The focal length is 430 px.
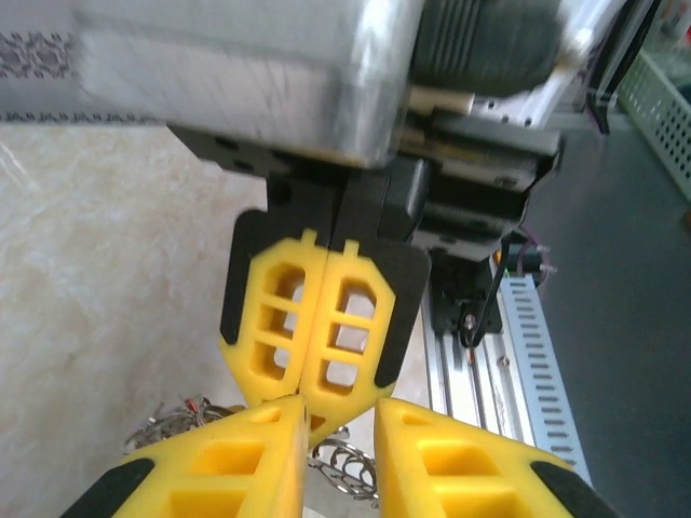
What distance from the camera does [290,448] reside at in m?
0.071

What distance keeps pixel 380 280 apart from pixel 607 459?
0.377 metres

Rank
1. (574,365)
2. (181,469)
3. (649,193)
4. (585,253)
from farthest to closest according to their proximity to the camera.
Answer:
(649,193) > (585,253) > (574,365) > (181,469)

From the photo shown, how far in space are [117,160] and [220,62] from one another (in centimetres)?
64.4

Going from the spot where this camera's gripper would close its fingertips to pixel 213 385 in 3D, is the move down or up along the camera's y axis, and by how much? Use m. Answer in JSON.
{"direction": "down", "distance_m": 0.084}

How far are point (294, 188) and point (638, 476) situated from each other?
0.412 metres

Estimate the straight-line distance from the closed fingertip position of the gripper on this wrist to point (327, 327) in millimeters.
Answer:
25

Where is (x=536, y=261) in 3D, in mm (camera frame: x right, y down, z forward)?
(227, -1, 485)

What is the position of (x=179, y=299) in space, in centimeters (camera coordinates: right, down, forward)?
(-17.4, 4.1, 46.6)

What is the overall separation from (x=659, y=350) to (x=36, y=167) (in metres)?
0.808

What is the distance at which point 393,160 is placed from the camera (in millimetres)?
106

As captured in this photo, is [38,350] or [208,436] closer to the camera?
[208,436]

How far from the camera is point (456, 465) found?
7.4 centimetres

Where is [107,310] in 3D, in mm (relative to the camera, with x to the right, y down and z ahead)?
(-252, 52, 460)

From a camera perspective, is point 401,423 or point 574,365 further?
point 574,365

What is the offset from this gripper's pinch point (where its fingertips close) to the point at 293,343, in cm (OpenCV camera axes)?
(-1.3, -1.2, 2.1)

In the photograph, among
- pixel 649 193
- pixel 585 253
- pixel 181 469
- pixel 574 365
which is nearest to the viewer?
pixel 181 469

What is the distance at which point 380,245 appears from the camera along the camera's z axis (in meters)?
0.107

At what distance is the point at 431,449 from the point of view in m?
0.072

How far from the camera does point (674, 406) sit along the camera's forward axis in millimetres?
389

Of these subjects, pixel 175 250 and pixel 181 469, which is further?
pixel 175 250

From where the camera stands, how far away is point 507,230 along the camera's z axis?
5.28 inches

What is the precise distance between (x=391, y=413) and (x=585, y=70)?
0.731 m

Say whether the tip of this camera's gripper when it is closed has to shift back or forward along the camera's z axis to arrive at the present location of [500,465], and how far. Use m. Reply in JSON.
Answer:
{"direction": "back", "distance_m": 0.030}

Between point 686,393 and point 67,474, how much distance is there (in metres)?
0.566

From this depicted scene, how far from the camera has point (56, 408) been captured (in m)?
0.395

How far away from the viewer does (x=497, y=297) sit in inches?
18.24
